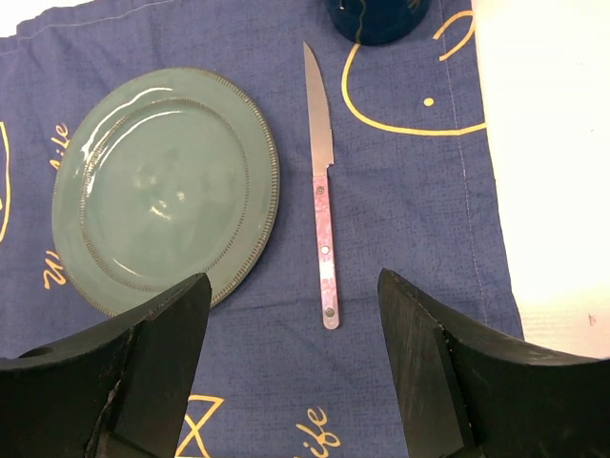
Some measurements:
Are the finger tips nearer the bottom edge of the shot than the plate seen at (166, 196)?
yes
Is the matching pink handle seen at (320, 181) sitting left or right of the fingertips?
right
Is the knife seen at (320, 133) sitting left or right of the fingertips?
right
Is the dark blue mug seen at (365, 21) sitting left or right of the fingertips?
right
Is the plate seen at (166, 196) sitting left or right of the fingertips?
left
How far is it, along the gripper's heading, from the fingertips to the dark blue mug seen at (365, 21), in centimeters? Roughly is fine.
22
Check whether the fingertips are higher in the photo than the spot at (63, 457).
yes
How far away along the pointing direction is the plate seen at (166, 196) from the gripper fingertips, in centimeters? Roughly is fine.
15
